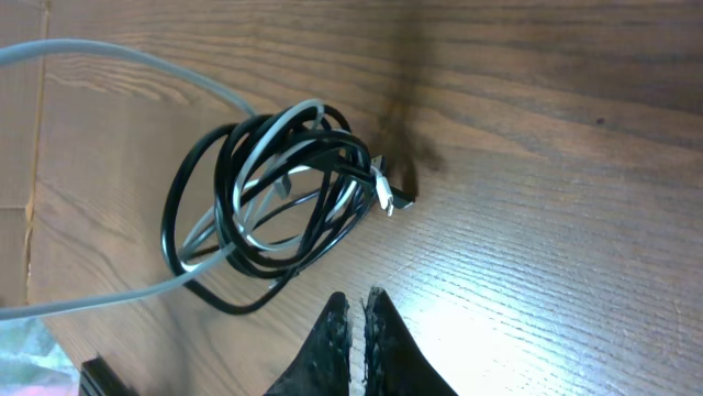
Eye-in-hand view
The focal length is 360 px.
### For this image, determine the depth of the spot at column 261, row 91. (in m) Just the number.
0.316

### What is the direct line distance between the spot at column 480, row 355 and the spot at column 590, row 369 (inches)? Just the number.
2.1

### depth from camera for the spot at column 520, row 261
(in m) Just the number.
0.195

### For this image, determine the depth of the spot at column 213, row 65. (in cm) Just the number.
35.9

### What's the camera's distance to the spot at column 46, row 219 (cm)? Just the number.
66.0

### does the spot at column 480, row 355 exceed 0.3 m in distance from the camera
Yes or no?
No

